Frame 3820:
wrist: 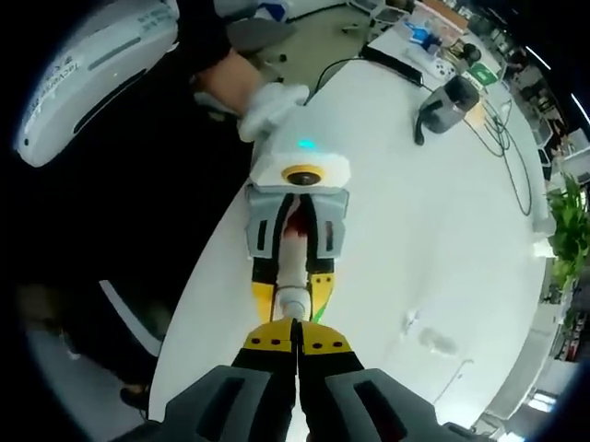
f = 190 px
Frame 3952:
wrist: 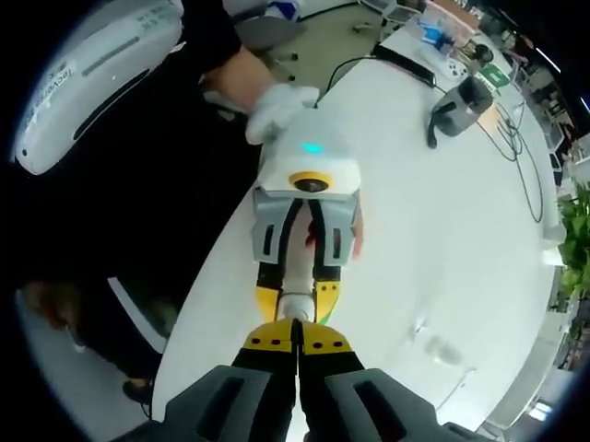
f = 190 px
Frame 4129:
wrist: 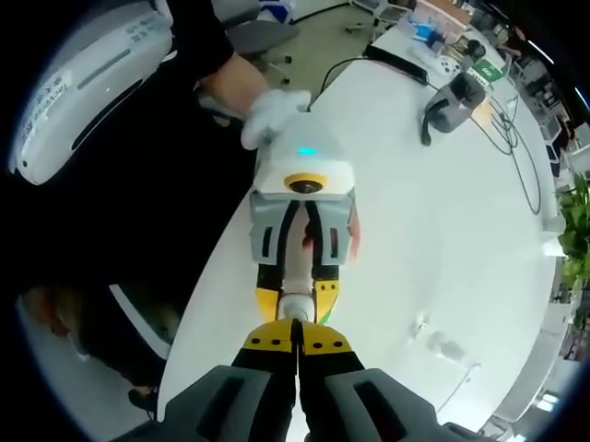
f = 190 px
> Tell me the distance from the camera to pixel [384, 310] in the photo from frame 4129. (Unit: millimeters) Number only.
237
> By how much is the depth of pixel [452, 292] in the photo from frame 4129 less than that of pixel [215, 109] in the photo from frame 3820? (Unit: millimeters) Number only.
111
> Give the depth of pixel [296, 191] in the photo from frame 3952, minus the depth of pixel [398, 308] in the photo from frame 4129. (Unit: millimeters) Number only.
-91
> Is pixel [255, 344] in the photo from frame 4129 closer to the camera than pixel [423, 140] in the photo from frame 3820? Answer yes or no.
Yes
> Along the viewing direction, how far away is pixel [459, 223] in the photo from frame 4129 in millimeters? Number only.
260
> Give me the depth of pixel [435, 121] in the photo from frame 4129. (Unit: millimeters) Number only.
266
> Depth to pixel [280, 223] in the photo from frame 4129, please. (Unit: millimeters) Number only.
169
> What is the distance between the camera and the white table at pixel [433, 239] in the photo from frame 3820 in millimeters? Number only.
266
